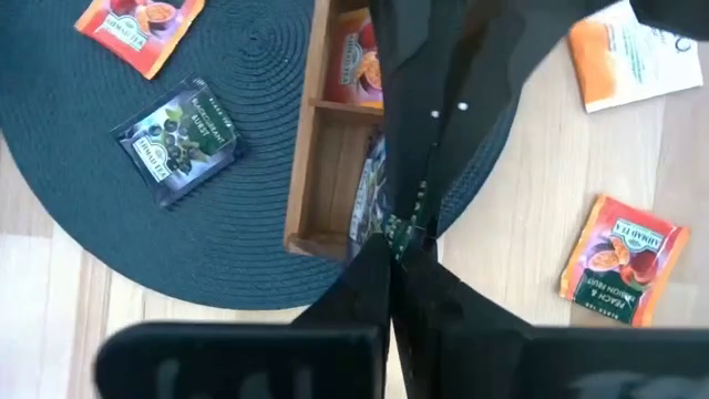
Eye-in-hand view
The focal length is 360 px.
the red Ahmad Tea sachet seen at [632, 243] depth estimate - 24.4 centimetres
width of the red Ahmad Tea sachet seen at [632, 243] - 6.6 centimetres
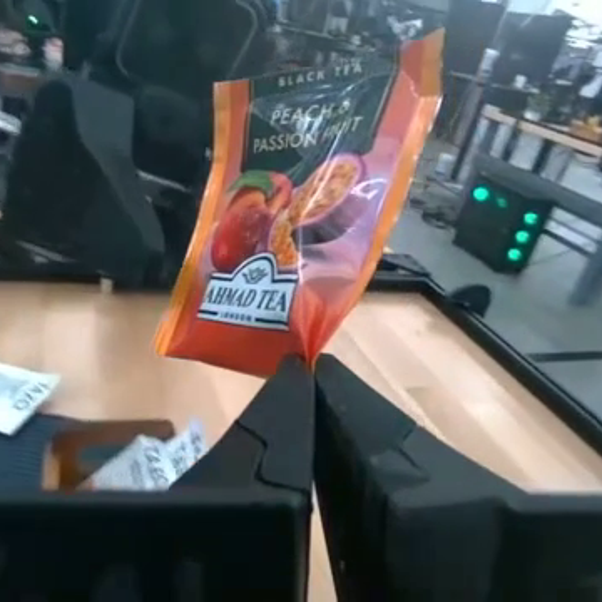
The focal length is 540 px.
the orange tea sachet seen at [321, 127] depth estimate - 12.4 centimetres
